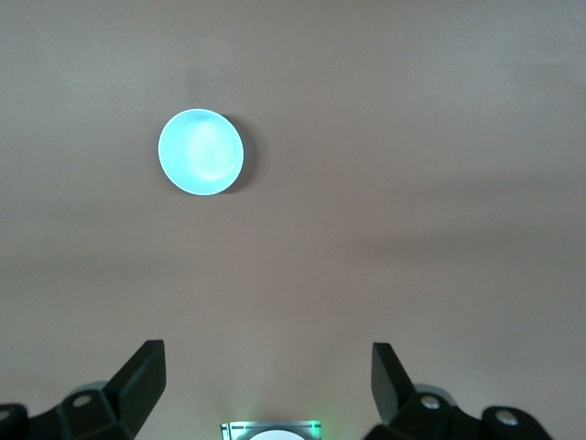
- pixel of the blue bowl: 200,152
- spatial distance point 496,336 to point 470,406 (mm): 157
